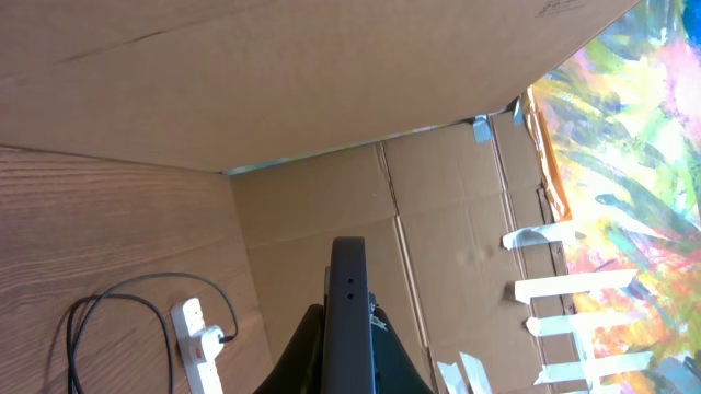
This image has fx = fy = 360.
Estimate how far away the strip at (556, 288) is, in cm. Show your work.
Actual size ~ 30.9 cm
Edge pixels: (515, 293), (632, 279)
Size in the image = sqrt((632 - 515)**2 + (293 - 279)**2) = 118 px
Distance from the camera = focal length * actual size / size in the image = 360 * 30.9 / 118 = 94.3 cm
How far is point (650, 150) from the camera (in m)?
0.932
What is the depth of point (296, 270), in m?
0.994
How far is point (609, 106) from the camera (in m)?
0.936
